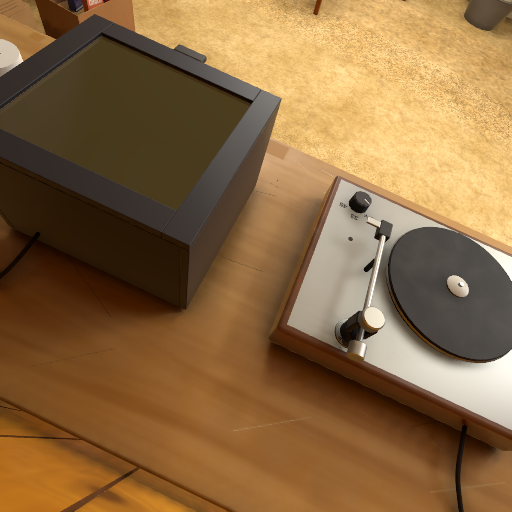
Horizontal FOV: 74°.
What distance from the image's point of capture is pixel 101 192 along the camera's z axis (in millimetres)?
331

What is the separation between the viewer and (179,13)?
7.344 feet

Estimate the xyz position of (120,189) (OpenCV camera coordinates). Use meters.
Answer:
(-0.134, -0.066, 0.337)

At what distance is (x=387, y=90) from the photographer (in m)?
2.290

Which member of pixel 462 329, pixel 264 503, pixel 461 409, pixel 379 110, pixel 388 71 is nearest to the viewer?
pixel 264 503

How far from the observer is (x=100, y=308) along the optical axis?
0.460 m

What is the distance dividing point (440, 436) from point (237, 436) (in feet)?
0.924

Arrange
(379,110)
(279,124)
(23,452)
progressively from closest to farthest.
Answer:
1. (23,452)
2. (279,124)
3. (379,110)

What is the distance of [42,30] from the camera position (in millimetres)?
1897

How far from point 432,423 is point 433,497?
0.087 meters

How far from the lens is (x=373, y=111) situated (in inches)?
84.51

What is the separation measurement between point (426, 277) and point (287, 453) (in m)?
0.306

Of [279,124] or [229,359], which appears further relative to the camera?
[279,124]

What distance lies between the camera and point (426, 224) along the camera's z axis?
565 millimetres

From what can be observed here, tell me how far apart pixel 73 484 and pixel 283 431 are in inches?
10.08

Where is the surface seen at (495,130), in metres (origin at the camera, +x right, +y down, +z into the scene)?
(1.628, -0.853, 2.318)

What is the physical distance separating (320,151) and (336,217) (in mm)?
1454

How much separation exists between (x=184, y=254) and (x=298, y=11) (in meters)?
2.904

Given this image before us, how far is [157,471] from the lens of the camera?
1.269 feet

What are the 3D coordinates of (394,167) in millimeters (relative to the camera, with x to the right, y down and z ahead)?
(785, -501, 1932)

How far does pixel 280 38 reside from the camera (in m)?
2.335

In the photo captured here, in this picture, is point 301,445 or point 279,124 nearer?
point 301,445

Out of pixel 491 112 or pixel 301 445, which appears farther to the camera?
pixel 491 112
